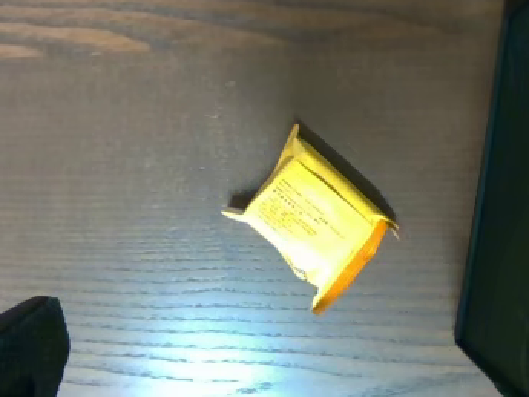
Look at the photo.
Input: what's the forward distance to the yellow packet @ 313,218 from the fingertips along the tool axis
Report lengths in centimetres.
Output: around 13.0 centimetres
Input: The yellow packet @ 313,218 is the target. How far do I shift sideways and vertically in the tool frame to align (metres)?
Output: 0.011 metres right, 0.063 metres down
